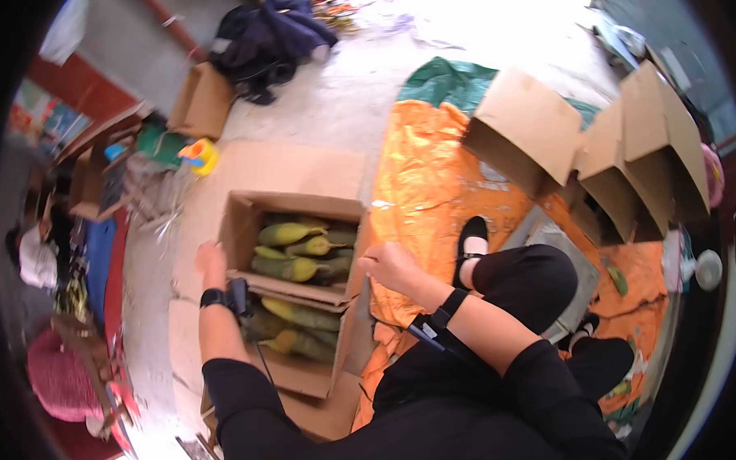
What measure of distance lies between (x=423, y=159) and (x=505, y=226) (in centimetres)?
35.8

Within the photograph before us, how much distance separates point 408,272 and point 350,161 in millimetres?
557

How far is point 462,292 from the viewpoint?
1.103ft

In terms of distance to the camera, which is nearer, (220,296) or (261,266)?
(220,296)

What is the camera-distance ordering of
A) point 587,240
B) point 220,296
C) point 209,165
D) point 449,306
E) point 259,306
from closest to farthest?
point 449,306 → point 220,296 → point 259,306 → point 587,240 → point 209,165

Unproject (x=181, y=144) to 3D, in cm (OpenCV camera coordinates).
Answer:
(-88.3, -40.6, 89.7)

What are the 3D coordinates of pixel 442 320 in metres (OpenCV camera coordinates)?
(0.103, 0.126, 0.321)

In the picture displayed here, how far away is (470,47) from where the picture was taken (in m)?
0.890

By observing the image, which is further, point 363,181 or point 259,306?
point 363,181

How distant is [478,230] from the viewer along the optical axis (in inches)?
28.30

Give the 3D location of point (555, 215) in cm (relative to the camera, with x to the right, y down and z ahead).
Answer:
(69.0, -5.5, 73.9)

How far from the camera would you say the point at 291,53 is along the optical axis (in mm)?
819

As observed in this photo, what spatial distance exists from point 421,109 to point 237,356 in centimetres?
87.9

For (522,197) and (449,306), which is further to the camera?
(522,197)

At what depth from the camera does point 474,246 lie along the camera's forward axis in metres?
0.682

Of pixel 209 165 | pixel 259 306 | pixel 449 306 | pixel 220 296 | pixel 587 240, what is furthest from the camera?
pixel 209 165

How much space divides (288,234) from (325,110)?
53.6 cm

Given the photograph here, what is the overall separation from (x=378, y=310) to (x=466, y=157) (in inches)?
22.69

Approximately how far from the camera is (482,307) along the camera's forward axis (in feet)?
0.974

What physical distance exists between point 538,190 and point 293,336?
92.8cm

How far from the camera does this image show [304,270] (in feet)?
1.987

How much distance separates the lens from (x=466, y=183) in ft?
2.539

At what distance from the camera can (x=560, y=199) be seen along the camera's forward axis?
0.736 m
